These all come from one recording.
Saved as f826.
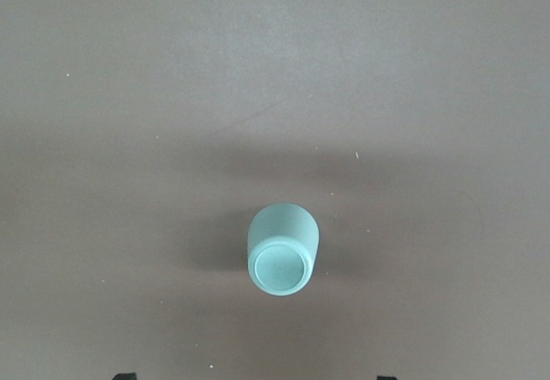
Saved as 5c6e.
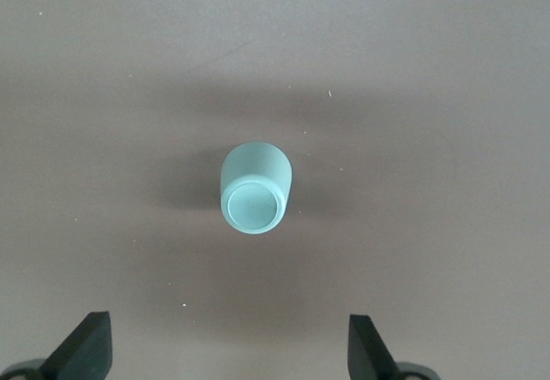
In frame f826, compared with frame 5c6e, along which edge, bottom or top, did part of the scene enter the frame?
top
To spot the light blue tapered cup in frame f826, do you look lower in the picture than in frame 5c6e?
yes
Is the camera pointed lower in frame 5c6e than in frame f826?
yes
